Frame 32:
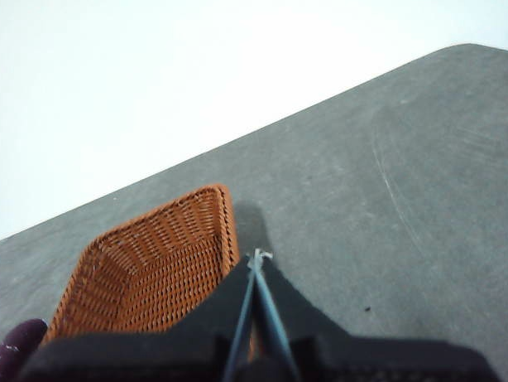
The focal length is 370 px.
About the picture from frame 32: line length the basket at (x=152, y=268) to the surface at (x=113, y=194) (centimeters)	36.4
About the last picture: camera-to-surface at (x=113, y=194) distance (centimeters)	77.1
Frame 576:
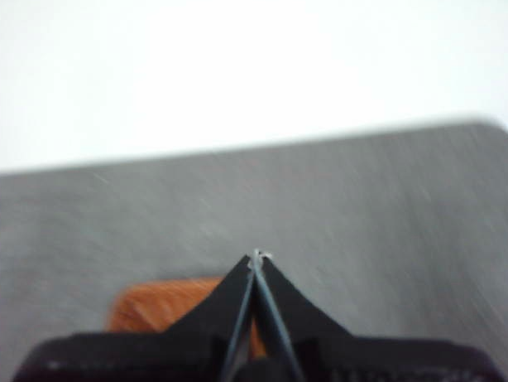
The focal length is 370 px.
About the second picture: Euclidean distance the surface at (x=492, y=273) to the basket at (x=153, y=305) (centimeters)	44.1
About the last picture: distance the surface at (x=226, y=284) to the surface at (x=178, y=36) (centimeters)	53.0
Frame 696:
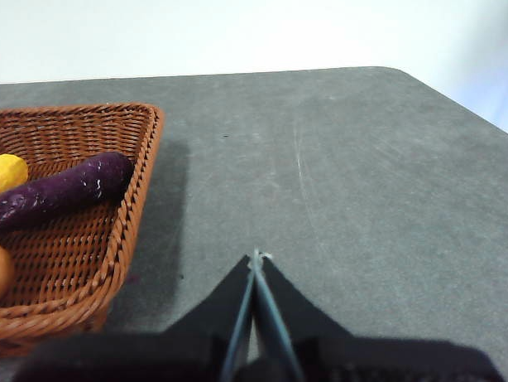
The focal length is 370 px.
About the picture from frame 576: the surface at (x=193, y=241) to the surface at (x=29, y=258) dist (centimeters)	26.0
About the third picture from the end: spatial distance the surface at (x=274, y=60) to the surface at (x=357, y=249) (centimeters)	45.8
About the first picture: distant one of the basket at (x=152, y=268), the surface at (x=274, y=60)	surface at (x=274, y=60)
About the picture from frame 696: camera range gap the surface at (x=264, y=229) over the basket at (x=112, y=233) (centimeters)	9.8
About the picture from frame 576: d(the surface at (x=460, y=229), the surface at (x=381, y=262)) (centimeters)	13.3
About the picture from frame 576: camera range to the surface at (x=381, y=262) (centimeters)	52.0
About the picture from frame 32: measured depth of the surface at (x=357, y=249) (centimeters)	36.3
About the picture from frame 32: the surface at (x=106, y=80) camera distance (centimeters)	69.4
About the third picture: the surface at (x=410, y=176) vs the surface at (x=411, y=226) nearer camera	surface at (x=411, y=226)
